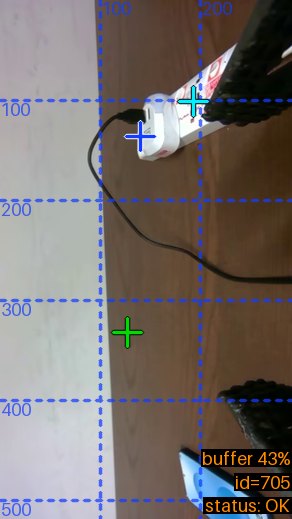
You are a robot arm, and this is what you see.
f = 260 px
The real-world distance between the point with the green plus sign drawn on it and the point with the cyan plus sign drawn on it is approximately 426 mm.
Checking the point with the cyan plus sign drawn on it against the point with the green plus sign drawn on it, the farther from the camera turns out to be the point with the green plus sign drawn on it.
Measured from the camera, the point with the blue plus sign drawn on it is 343 mm away.
